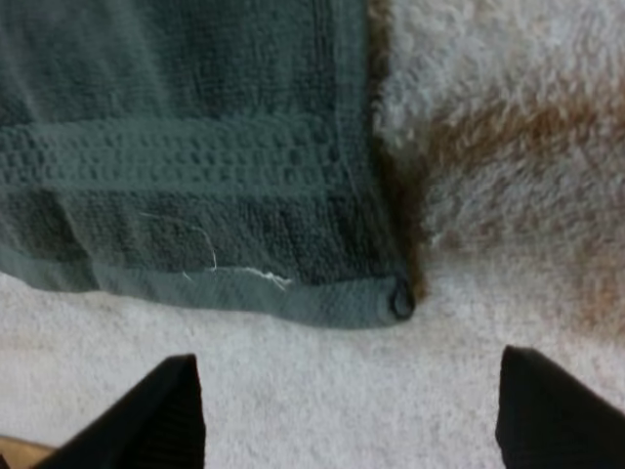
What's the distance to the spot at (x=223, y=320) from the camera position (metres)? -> ~0.25 metres.
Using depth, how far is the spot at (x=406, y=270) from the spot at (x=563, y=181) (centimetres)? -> ~5 centimetres.
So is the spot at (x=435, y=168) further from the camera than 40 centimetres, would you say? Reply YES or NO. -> NO.
